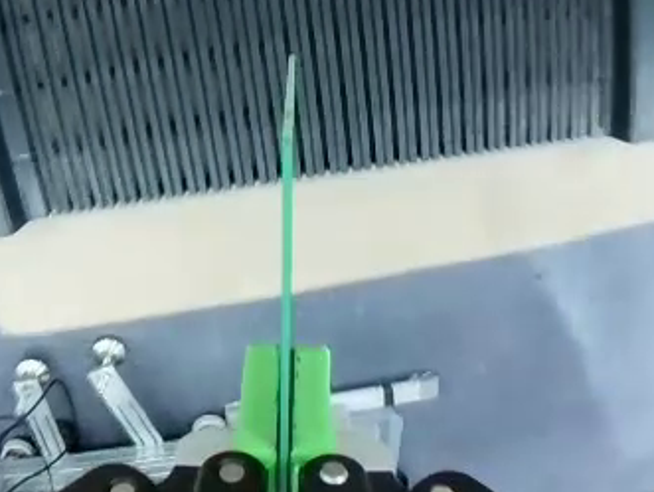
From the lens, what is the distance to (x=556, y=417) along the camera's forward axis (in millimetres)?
1863

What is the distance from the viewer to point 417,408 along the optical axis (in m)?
1.769

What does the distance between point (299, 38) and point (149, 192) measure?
142 millimetres

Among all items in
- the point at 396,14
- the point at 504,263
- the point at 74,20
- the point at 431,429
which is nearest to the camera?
the point at 74,20

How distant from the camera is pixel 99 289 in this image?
503 mm

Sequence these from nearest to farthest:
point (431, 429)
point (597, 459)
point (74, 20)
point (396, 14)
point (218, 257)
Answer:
point (74, 20) → point (396, 14) → point (218, 257) → point (431, 429) → point (597, 459)

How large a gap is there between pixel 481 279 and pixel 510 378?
0.323 metres

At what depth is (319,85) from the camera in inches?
17.44

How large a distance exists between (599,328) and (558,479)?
542 mm

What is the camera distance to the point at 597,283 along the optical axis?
168.0 centimetres

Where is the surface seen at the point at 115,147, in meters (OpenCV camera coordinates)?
(-0.136, -0.063, 0.439)

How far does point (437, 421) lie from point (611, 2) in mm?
1505

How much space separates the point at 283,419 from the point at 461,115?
373 millimetres

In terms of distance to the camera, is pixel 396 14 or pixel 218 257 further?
pixel 218 257

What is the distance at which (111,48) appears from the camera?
0.410 meters

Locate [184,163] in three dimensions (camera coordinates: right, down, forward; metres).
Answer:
(-0.092, -0.054, 0.450)

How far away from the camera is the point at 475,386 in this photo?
1.764 meters

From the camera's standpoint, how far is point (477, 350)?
1.714 meters

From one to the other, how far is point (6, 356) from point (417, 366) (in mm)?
998

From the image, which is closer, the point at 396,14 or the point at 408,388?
the point at 396,14

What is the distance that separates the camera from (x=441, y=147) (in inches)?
18.60

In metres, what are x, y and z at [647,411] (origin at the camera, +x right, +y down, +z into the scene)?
(0.955, 0.502, 1.926)

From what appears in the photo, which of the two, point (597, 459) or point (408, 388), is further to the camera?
point (597, 459)
